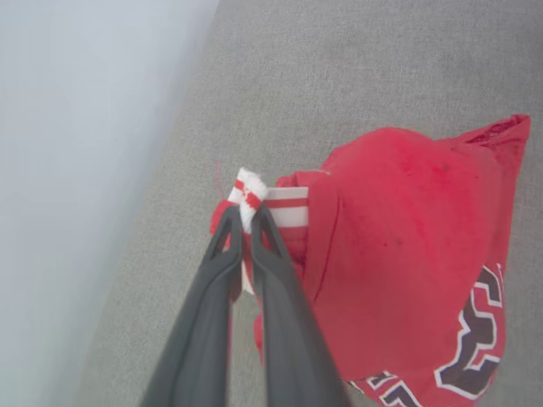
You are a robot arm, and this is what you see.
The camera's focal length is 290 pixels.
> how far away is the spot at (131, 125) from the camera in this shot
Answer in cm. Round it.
Roughly 51 cm
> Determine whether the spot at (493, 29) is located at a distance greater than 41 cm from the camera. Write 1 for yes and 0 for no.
0
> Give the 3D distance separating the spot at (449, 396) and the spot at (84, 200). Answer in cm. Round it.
Roughly 52 cm
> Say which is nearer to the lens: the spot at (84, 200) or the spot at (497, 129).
The spot at (497, 129)
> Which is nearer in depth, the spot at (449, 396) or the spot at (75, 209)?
The spot at (449, 396)
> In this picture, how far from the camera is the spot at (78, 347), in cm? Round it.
Roughly 47 cm
